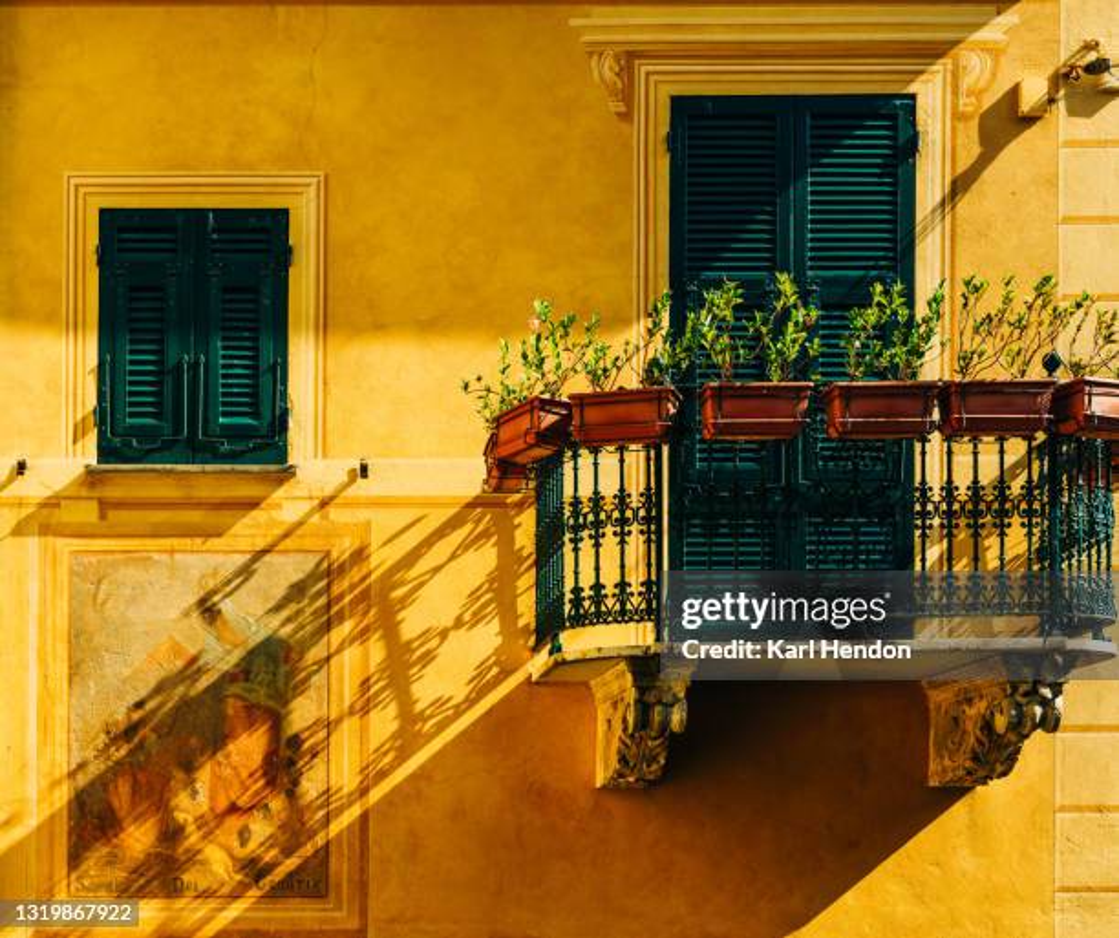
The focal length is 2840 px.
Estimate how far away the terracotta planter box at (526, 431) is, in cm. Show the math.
Edge pixels: (491, 432), (570, 432)
True span ≈ 32.7 cm
Span in pixels = 570 - 491 = 79 px
Depth = focal length · true span / span in pixels = 2840 · 32.7 / 79 = 1175.5 cm
